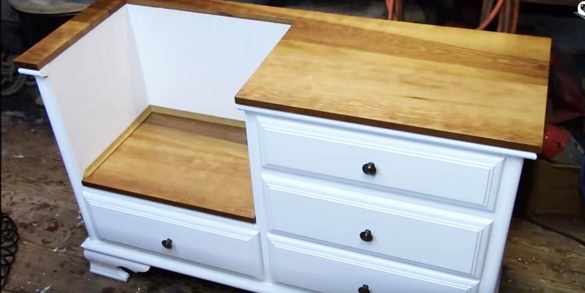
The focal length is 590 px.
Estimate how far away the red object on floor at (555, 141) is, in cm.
154.2
